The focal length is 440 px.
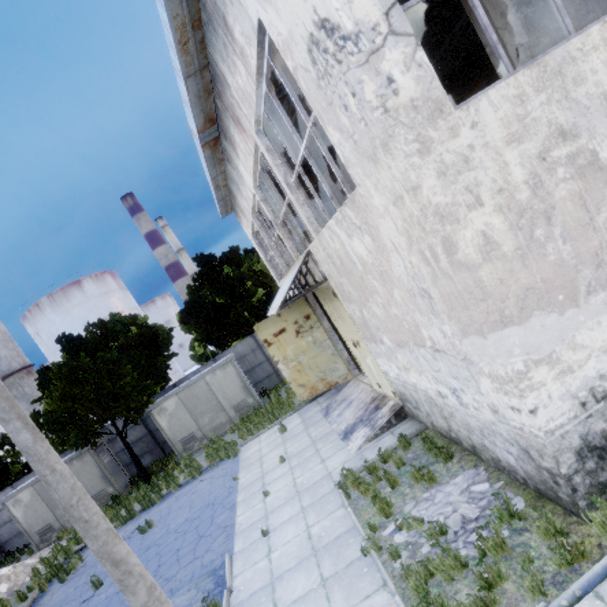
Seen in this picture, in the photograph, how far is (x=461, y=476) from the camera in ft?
26.1

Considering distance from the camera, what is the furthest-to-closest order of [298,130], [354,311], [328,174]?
[328,174]
[298,130]
[354,311]

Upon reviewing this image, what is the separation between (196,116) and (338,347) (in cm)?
934

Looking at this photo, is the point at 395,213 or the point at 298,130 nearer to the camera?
the point at 395,213

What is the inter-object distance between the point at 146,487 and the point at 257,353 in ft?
34.4

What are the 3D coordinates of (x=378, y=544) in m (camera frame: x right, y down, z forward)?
(1.29, 4.21, 7.14)

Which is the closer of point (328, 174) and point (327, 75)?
point (327, 75)

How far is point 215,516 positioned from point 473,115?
12.5 metres

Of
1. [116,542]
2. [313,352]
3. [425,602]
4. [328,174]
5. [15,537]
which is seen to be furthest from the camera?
[15,537]

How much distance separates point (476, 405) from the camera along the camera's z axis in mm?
6823

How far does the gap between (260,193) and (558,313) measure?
1049cm

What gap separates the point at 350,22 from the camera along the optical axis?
5.27 meters

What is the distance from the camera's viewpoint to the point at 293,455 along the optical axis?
14116mm

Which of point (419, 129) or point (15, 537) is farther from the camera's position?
point (15, 537)

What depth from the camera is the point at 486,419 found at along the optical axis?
22.2 feet

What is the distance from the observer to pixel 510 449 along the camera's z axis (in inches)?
256

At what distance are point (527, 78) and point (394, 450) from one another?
7.99 metres

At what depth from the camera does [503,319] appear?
5.37 meters

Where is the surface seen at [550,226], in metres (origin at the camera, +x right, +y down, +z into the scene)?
(2.99, -0.90, 5.49)

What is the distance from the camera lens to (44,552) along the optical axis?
21170 millimetres

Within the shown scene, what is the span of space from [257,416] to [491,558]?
16.2m

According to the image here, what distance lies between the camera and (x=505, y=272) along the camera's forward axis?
539 centimetres

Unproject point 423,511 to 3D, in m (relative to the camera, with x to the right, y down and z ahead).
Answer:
(2.17, 3.80, 7.54)
